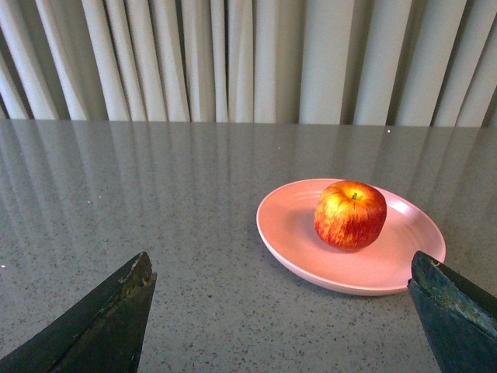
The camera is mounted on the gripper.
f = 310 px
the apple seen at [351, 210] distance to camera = 293 mm
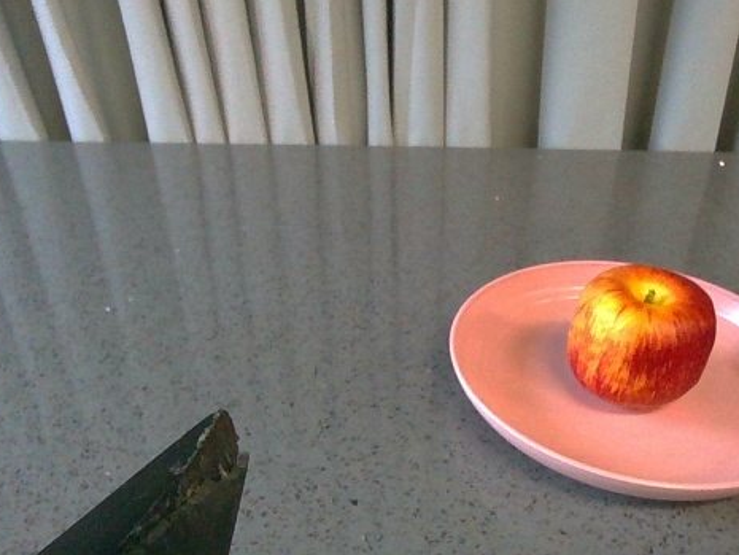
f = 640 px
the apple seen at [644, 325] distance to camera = 293 mm
